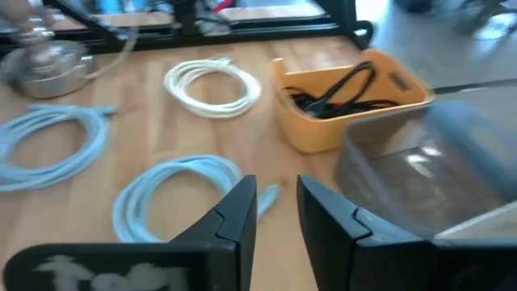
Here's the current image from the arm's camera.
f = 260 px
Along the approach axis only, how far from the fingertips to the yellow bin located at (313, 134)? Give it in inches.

8.5

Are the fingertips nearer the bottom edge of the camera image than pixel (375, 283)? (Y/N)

N.

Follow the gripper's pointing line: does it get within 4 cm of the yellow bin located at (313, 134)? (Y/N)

N.

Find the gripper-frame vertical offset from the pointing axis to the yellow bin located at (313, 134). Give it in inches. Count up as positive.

-1.9

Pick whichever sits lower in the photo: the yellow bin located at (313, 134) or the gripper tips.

The gripper tips.

